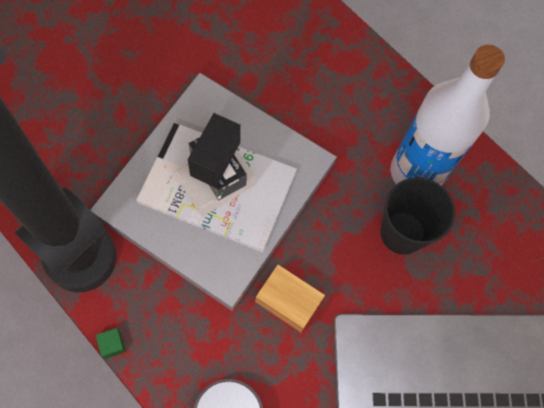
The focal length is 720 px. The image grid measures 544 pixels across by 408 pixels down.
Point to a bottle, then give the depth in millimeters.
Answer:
(448,121), 816 millimeters

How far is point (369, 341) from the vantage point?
3.033ft

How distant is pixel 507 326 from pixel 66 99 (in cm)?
67.5

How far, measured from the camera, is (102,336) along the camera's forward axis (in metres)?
0.89

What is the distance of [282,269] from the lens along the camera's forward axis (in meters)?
0.93

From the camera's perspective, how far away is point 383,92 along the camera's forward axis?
105.7cm

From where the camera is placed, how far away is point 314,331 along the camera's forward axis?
0.94 meters

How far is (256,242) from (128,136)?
24.6 cm

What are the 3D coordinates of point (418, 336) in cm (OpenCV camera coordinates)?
(18.6, 16.8, 93.0)

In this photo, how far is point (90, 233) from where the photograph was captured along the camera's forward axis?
823 mm

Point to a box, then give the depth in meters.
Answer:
[214,150], 0.834 meters

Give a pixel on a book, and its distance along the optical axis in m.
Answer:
(231, 217), 0.945 m

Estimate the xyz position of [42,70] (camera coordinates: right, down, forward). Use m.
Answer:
(-0.334, -0.195, 1.043)

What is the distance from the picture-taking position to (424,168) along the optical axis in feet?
3.02

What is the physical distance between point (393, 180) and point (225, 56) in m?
0.30

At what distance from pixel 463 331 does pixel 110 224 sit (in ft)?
1.56

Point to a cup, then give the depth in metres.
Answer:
(416,215), 0.986 metres

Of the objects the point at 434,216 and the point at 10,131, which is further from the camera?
the point at 434,216

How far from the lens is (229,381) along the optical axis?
878 millimetres

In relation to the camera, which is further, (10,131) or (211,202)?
(211,202)
